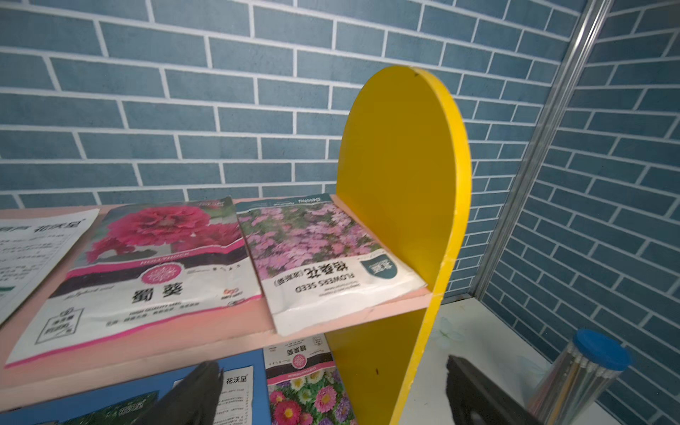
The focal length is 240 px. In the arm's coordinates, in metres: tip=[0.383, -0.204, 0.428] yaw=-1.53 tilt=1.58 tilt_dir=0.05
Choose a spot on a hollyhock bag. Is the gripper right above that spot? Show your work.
Hollyhock bag: pixel (164, 264)
Spot straight below the gripper: (327, 398)
Offset right in the picture ≈ -0.122 m
Offset up in the picture ≈ 0.081 m
Picture right, in the arm's axes = (cos(yaw), sin(yaw)) = (cos(-1.53), sin(-1.53)) = (0.041, -0.999)
Picture up, in the arm's axes = (-sin(yaw), cos(yaw)) = (0.999, 0.041)
Move = offset right × picture right + offset up × picture up = -0.122 × (0.041, -0.999) + 0.081 × (0.999, 0.041) = (0.076, 0.125) m
Target = tip + move = (0.383, -0.204) + (0.076, 0.125) = (0.459, -0.079) m
Length of the move = √(0.076² + 0.125²) = 0.146 m
Lined up (within 0.02 m)? 0.146 ≥ 0.02, so no
